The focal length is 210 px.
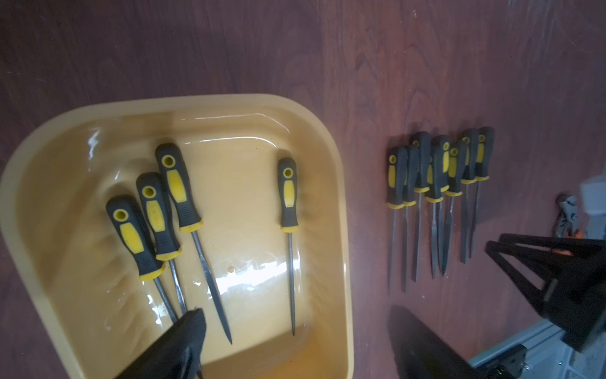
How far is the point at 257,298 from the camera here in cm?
20.7

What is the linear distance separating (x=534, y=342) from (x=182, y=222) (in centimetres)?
67.3

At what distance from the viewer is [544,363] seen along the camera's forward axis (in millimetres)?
453

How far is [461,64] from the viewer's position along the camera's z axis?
239 millimetres

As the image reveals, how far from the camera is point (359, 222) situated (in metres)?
0.233

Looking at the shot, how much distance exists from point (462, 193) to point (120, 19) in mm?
376

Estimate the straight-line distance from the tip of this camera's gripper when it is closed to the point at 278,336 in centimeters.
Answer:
15.6

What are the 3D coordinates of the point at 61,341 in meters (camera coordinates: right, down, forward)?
(-0.117, 0.068, 0.103)

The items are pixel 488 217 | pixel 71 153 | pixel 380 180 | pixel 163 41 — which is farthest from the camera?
pixel 488 217

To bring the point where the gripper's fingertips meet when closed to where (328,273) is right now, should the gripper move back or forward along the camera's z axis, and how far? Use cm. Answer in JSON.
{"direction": "forward", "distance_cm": 8.1}

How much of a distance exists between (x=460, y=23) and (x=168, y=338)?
13.59 inches

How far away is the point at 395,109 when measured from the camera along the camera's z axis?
22.1 centimetres

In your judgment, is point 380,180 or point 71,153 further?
point 380,180

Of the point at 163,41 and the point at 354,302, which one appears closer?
the point at 163,41

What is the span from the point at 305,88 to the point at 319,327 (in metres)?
0.213

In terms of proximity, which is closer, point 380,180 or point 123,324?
point 123,324

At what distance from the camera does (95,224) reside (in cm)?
13.8

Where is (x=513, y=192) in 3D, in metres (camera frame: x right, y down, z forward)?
(0.326, -0.003, 0.320)

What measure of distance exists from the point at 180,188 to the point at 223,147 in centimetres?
4.4

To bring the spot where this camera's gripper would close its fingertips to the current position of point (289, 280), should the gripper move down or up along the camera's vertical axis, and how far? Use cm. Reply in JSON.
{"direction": "down", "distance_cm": 3.2}

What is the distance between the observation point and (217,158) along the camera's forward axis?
0.562 feet

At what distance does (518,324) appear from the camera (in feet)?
1.342

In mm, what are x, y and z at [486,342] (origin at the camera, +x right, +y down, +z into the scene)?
(340, 251, 382)

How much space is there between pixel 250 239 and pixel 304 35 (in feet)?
0.560

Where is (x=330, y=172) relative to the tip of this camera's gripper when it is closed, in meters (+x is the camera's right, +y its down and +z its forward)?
(0.021, -0.064, 0.047)

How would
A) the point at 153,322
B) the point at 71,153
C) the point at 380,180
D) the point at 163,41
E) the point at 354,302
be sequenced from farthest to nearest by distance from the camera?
1. the point at 354,302
2. the point at 380,180
3. the point at 153,322
4. the point at 163,41
5. the point at 71,153

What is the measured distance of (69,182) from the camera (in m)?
0.115
